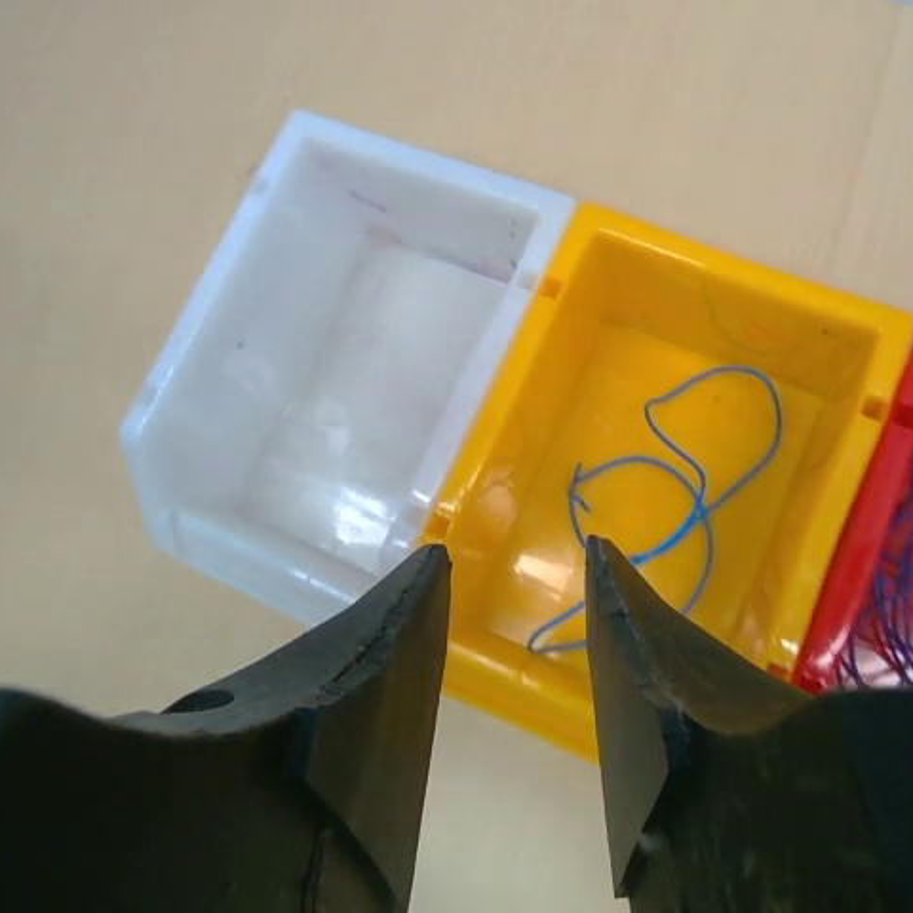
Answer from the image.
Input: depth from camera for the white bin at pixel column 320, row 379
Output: about 344 millimetres
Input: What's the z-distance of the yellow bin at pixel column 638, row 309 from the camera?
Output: about 301 millimetres
